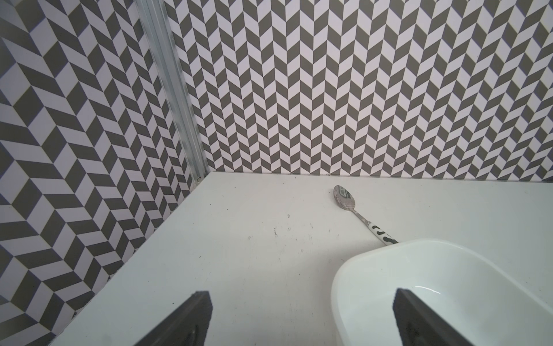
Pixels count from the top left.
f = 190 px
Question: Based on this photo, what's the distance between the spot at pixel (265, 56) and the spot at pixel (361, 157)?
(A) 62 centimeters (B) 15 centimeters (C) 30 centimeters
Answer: C

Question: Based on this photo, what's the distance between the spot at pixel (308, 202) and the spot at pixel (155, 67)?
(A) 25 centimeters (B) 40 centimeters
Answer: B

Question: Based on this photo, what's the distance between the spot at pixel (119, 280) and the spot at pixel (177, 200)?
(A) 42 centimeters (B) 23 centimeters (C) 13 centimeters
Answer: B

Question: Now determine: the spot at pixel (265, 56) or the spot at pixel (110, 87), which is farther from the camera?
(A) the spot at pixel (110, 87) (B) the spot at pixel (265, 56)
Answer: B

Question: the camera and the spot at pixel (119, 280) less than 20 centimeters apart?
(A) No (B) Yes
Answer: A

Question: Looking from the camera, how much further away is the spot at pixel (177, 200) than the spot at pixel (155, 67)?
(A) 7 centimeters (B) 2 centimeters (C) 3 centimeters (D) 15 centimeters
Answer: A

